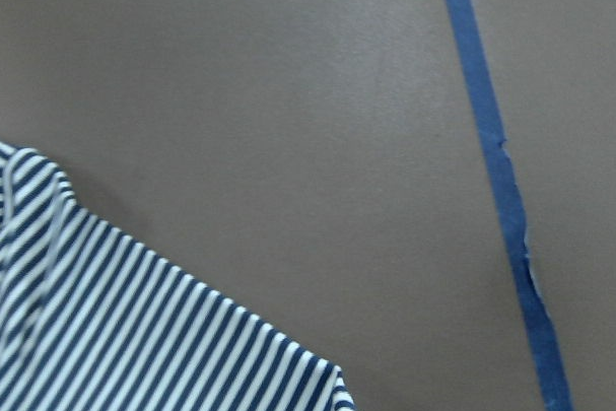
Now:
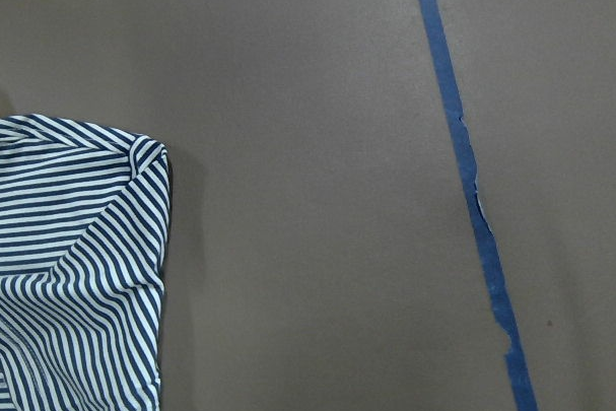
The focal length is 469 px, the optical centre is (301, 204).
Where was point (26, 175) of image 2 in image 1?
out of view
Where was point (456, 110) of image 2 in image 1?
[494, 131]
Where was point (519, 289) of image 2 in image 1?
[590, 406]
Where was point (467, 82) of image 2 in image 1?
[510, 91]
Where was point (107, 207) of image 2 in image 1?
out of view
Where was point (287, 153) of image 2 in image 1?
[244, 186]
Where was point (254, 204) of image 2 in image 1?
[191, 262]
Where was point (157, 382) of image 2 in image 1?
out of view
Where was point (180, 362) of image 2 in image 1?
out of view
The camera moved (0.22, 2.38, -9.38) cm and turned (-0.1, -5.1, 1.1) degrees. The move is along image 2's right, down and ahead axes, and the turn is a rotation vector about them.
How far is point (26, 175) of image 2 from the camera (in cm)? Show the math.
Same point in image 1: out of view, so can't triangulate
Depth ≈ 31.5 cm
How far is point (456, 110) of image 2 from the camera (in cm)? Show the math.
Same point in image 1: (494, 131)
Lens distortion: small
With the camera's turn undone = (494, 131) rotated by (0.1, 5.1, -1.1) degrees = (543, 123)
Parallax in x = 543 − 456 = 87 px
Pixels from centre = 543 − 301 = 242 px
Depth = (focal length × move right − pixels from centre × move ahead) / parallax = (469 × 0.22 − 242 × (-9.38)) / 87 = (103.18 − (-2269.96)) / 87 = 2373.14 / 87 = 27.3 cm
